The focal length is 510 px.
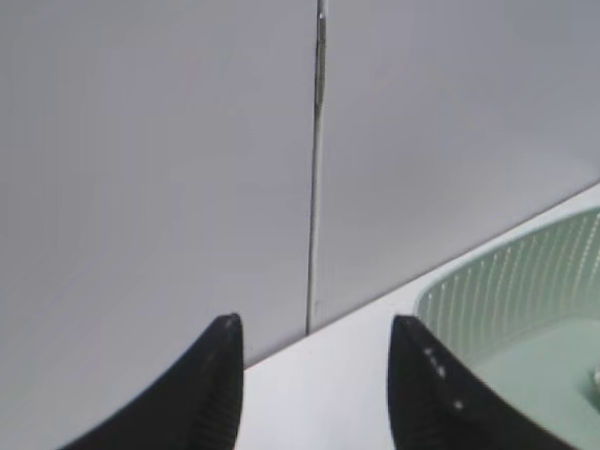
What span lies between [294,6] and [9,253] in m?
0.16

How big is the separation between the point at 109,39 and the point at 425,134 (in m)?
0.20

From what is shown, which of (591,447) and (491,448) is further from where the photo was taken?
(591,447)

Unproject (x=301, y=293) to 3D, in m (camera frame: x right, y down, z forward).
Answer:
(0.001, 0.045, 0.339)

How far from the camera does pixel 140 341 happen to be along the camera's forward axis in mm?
281

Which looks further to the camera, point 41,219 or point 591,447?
point 591,447

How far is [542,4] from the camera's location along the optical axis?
318mm

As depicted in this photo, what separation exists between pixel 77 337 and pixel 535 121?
0.34 meters

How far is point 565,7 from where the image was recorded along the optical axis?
1.091ft

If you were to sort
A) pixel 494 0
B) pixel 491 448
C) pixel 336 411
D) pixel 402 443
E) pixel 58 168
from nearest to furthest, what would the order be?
pixel 491 448 < pixel 402 443 < pixel 58 168 < pixel 494 0 < pixel 336 411

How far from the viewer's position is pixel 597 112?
1.425 ft

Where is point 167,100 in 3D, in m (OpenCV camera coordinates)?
(-0.055, -0.052, 0.214)

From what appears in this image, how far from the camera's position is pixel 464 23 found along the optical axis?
287mm

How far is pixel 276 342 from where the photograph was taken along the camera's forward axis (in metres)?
0.35

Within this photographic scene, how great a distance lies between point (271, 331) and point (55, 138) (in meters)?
0.19

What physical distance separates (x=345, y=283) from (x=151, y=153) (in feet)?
0.60

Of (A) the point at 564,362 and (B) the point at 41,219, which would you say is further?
(A) the point at 564,362

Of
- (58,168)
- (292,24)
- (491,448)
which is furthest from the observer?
(292,24)

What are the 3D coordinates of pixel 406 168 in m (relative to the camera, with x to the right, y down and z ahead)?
(0.068, -0.036, 0.330)

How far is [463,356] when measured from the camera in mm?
336

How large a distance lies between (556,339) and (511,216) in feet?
0.41

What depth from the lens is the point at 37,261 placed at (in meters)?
0.22

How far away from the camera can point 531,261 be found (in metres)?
0.33
